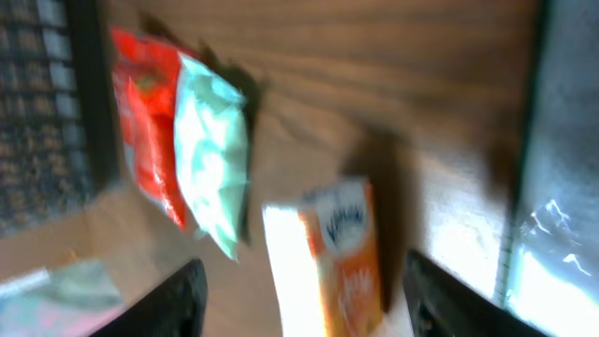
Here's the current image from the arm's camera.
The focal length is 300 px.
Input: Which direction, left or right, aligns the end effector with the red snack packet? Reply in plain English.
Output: Left for the red snack packet.
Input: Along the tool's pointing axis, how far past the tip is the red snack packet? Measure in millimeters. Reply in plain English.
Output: 185mm from the fingertips.
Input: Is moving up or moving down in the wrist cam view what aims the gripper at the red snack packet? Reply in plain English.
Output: Needs to go up.
